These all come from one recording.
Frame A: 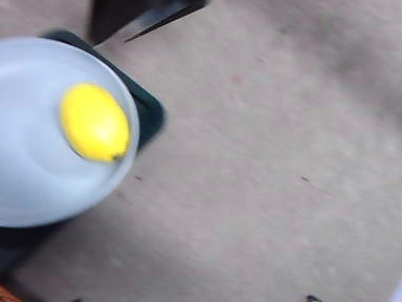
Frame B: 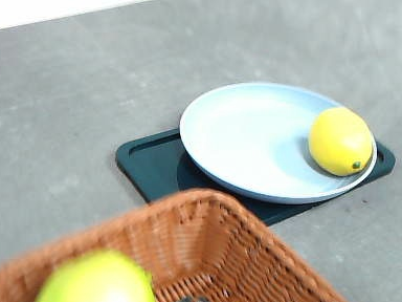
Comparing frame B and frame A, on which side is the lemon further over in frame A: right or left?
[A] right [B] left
[B] left
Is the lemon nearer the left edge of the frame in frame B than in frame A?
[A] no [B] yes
[A] no
